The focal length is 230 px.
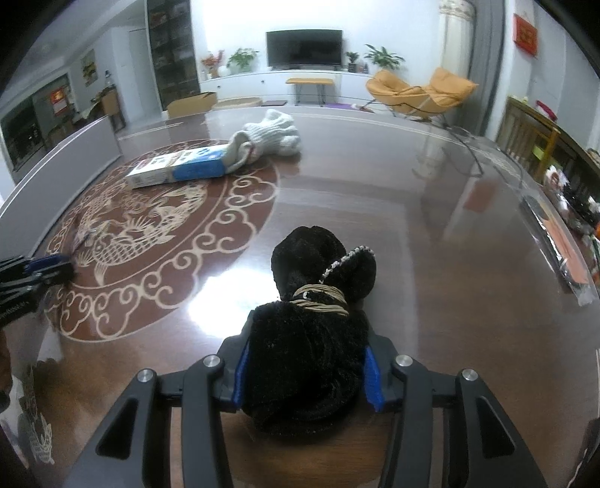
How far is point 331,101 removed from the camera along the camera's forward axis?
7.141ft

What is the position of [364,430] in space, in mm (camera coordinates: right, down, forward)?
(31, 87, 89)

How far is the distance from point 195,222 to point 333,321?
0.502 feet

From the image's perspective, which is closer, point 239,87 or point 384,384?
point 384,384

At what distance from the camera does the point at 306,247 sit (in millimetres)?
107

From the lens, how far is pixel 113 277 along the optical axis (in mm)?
148

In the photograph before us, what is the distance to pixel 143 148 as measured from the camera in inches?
13.20

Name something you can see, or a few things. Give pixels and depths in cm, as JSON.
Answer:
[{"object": "box", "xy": [180, 169], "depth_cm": 21.7}]

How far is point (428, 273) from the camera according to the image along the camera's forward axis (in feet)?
0.488

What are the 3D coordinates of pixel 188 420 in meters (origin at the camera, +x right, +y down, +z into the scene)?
(-0.032, 0.044, 0.046)

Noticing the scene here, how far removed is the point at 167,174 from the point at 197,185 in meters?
0.045

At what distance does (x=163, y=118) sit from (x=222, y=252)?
3638 millimetres

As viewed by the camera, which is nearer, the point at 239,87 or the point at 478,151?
the point at 478,151

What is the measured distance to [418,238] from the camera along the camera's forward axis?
171 mm

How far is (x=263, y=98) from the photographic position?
89.89 inches

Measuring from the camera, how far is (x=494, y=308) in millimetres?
126

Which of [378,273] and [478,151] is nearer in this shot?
[378,273]

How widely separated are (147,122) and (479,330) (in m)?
4.144
